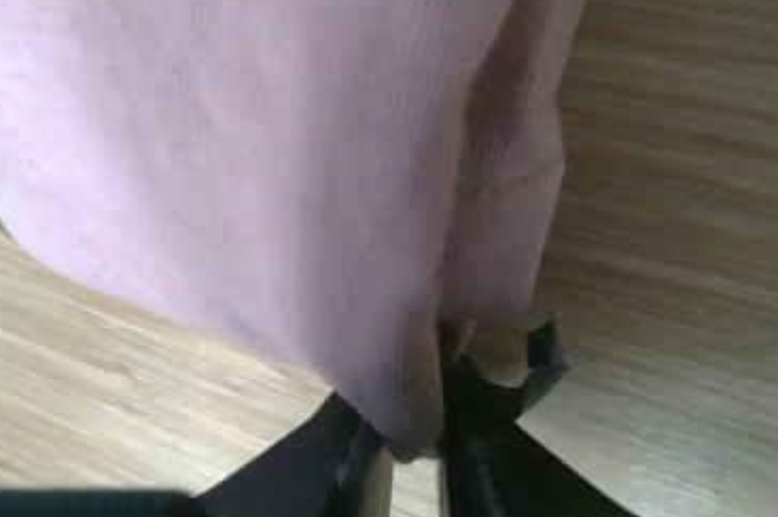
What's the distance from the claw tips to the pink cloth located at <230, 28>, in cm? 6.8 cm
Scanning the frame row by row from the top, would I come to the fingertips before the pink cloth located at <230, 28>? no
